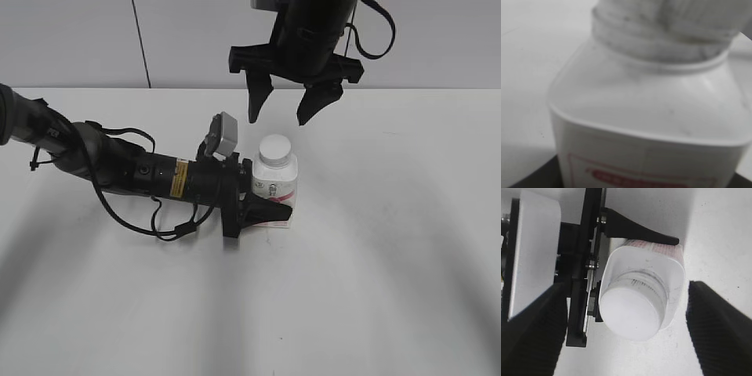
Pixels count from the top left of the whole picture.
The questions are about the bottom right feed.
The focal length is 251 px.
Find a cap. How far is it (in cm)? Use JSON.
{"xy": [633, 311], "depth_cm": 14.4}
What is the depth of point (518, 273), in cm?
13.4
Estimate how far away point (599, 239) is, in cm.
21.5
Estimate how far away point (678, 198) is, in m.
0.245
